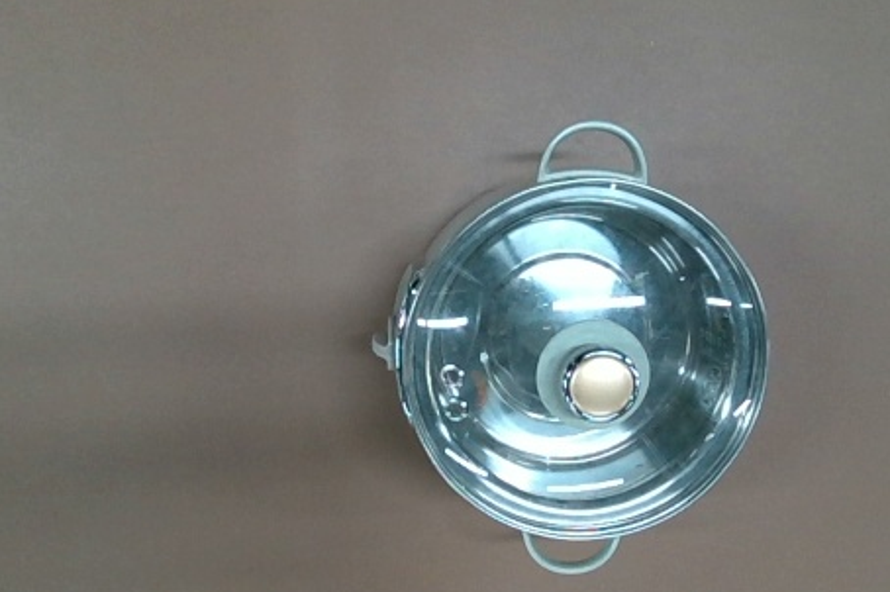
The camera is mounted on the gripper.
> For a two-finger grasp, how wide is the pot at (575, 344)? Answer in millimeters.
~249 millimeters
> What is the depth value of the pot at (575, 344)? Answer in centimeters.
~46.0 centimeters
